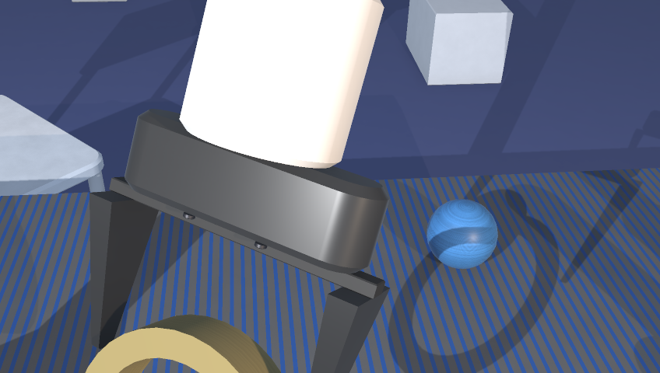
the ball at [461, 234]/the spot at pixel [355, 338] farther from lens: the ball at [461, 234]
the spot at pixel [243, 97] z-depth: 9 in
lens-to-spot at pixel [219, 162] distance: 10 in
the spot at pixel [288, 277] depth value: 26 in
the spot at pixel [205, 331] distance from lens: 11 in
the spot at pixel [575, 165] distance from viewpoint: 88 in
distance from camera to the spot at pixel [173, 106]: 98 in
